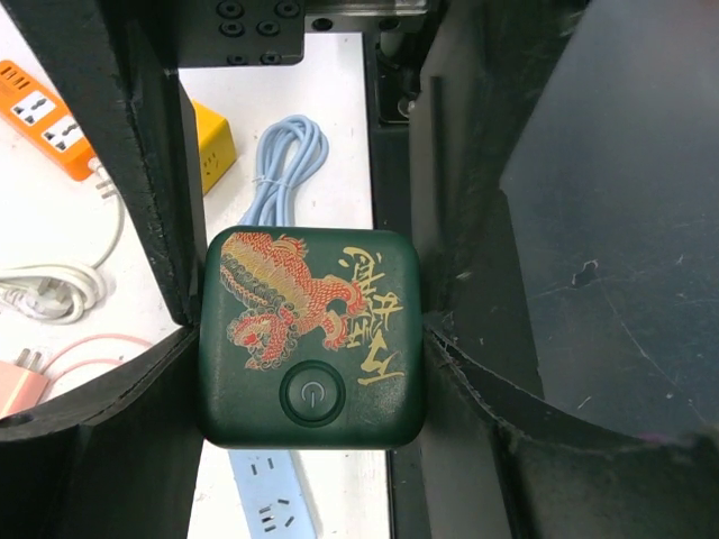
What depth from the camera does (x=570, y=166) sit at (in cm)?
51.5

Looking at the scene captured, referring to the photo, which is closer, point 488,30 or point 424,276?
point 488,30

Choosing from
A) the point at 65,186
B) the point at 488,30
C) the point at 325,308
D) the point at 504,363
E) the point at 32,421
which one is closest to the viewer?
the point at 32,421

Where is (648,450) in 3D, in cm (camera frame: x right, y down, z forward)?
(2.3, 1.4, 4.0)

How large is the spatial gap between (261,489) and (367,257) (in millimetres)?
283

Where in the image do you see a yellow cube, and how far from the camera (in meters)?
[216,140], 0.438 meters

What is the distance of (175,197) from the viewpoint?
0.359 ft

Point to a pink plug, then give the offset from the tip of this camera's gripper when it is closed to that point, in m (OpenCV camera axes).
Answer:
(9, 387), offset (-0.258, 0.073, 0.208)

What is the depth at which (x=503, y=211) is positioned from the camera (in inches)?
19.18

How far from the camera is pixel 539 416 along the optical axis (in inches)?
3.09

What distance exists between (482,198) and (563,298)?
0.374 meters

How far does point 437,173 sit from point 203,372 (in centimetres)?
7.7

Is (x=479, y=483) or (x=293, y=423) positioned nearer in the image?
(x=479, y=483)

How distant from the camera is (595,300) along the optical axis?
17.91 inches

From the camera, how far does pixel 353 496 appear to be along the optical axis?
37.4cm

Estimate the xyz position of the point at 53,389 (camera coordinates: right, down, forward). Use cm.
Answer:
(-25.6, 10.0, 38.7)

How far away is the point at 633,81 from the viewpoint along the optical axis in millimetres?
572

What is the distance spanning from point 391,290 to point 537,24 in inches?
2.56

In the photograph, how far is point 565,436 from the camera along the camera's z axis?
6.6cm
